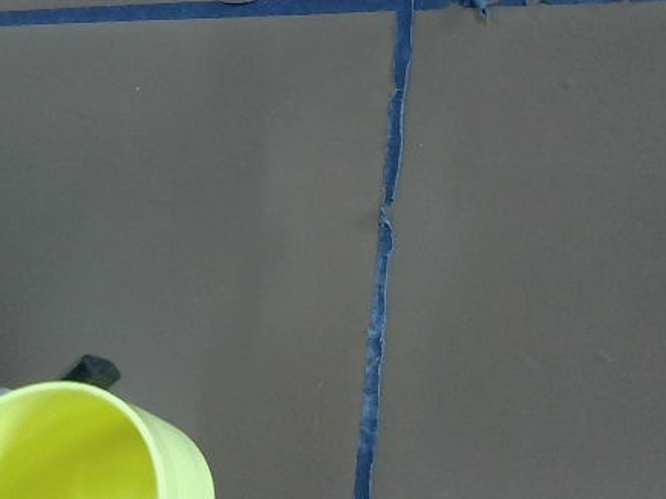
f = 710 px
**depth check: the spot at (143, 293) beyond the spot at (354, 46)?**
Yes.

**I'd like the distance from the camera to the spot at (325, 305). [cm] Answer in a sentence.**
By my estimate, the spot at (325, 305) is 38.6 cm from the camera.

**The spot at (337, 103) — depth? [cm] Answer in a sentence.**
The spot at (337, 103) has a depth from the camera of 37.7 cm.

